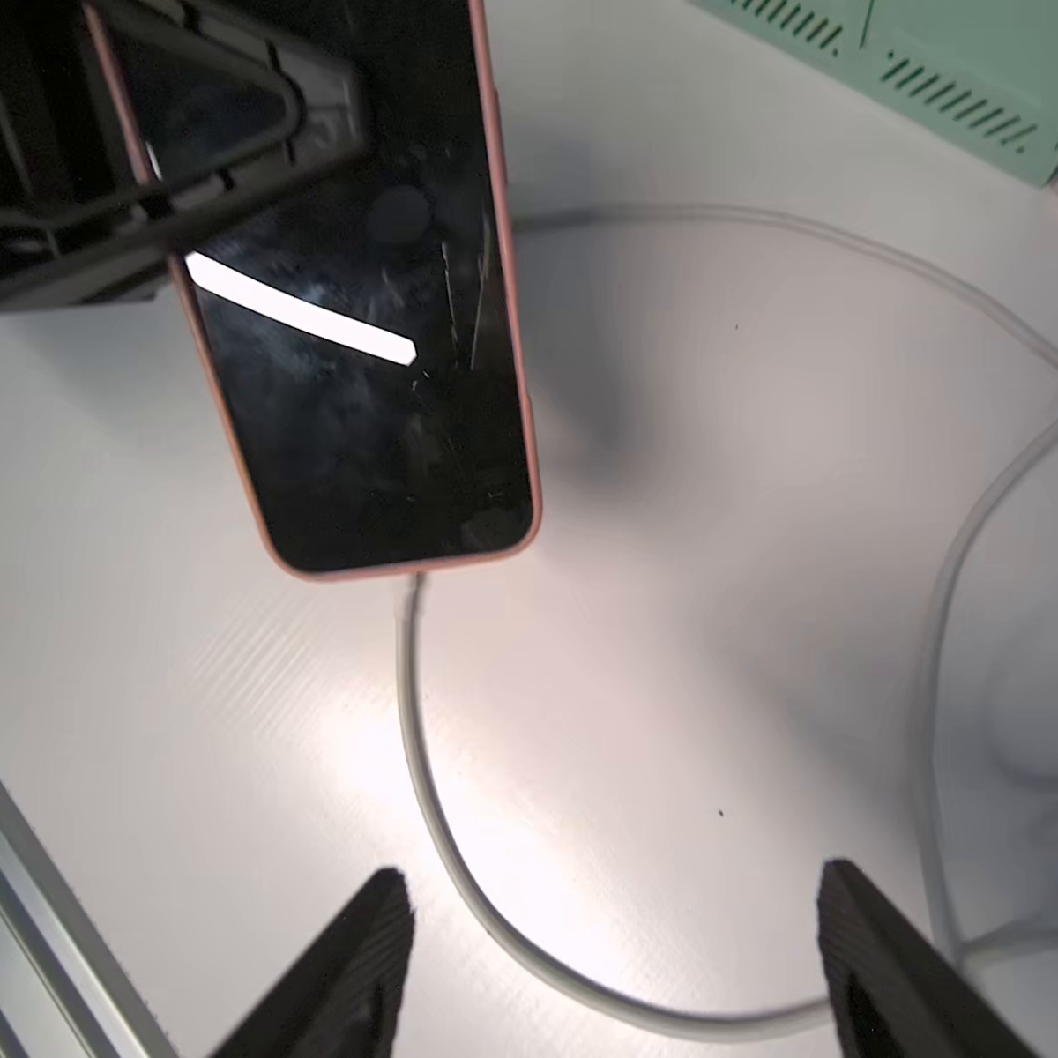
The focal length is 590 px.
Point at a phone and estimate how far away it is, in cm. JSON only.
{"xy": [352, 295], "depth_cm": 12.4}
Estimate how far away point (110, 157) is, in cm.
10.3
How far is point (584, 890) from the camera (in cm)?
20.7
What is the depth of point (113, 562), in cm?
27.2
